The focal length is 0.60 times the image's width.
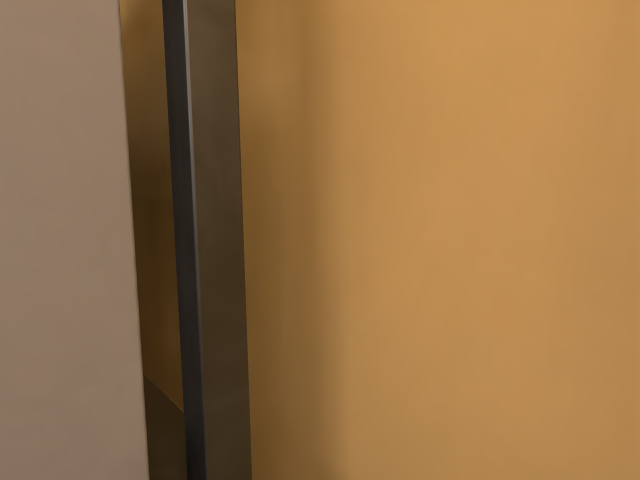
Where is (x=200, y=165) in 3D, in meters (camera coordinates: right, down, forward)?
(-0.063, -0.039, 0.206)

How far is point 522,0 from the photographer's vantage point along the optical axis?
7.25 inches

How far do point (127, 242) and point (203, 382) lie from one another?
85 millimetres

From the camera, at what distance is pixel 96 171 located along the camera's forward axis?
188 mm

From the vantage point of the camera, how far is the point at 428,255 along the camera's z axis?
0.766ft

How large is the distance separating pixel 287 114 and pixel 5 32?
19.4 cm

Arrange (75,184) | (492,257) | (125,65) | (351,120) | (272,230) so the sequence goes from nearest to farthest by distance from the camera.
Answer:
(75,184)
(492,257)
(351,120)
(272,230)
(125,65)

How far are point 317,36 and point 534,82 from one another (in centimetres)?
16.7

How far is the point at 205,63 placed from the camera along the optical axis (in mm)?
204

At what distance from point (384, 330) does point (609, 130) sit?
0.543 feet

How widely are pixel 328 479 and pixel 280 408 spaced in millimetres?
74

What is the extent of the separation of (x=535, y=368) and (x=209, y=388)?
16.9cm

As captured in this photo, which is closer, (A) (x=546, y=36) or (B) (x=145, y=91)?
(A) (x=546, y=36)

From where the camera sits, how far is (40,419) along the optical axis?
179mm

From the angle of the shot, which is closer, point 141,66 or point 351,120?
point 351,120

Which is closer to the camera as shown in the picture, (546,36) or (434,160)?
(546,36)

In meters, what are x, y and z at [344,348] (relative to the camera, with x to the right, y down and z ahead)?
(0.018, 0.081, 0.295)

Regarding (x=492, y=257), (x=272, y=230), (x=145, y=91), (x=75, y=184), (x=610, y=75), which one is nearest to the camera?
(x=610, y=75)

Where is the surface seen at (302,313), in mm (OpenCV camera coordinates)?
(-15, 62, 331)

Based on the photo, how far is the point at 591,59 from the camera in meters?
0.166

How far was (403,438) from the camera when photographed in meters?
0.259

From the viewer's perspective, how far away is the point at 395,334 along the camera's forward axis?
0.257 metres

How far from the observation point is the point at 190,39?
19.8 cm
